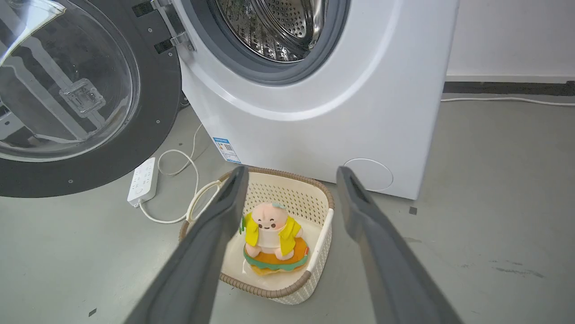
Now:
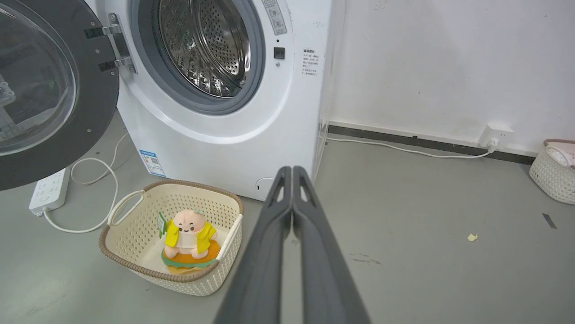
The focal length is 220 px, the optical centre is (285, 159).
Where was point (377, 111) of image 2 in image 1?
[505, 50]
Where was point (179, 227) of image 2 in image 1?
[259, 224]
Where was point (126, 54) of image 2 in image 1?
[181, 29]
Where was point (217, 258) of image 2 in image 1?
[308, 268]
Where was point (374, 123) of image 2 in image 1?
[501, 68]
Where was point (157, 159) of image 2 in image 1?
[230, 146]
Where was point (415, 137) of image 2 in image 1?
[570, 82]
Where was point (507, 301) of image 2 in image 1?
out of view
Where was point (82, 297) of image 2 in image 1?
hidden
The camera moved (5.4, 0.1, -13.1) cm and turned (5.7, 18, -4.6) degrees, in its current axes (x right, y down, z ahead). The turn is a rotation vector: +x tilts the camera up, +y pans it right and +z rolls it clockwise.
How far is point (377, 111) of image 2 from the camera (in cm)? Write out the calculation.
Same point in image 1: (505, 50)
Lens distortion: too large to triangulate
Depth by eye ≈ 97.4 cm
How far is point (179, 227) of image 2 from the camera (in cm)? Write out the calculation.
Same point in image 1: (259, 224)
Lens distortion: small
Corrected for the turn = (259, 224) rotated by (-5.7, -18, 4.6) degrees = (174, 251)
Parallax in y = 251 − 227 = 24 px
Pixels from centre = 251 − 159 = 92 px
Depth = (focal length × move down − pixels from centre × move ahead) ÷ parallax = (220 × 0.1 − 92 × (-13.1)) ÷ 24 = (22 − (-1205.2)) ÷ 24 = 1227.2 ÷ 24 = 51.1 cm
